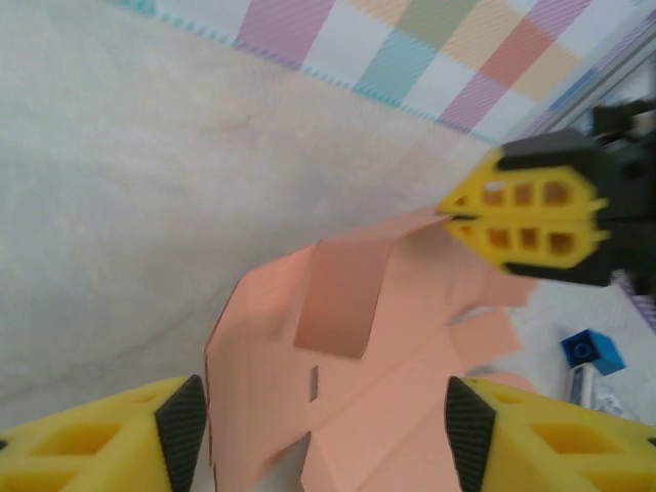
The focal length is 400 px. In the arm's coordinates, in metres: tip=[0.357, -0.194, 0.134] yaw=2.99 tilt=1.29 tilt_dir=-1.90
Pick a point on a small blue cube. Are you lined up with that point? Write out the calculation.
Small blue cube: pixel (588, 345)
Going straight down, the gripper lands: below the image
Offset right in the image ~ 0.345 m
Offset up in the image ~ 0.161 m
Image right, in the arm's axes = (cos(yaw), sin(yaw)) = (cos(2.99), sin(2.99)) = (-0.989, 0.151)
Image up, in the arm's axes = (-sin(yaw), cos(yaw)) = (-0.151, -0.989)
Move = offset right * image right + offset up * image up = 0.345 * (-0.989, 0.151) + 0.161 * (-0.151, -0.989) = (-0.366, -0.107) m
Target = tip + move = (0.357, -0.194) + (-0.366, -0.107) = (-0.009, -0.301) m
Length of the move = sqrt((-0.366)**2 + (-0.107)**2) = 0.381 m
Lined up (within 0.02 m)? 0.381 >= 0.02, so no
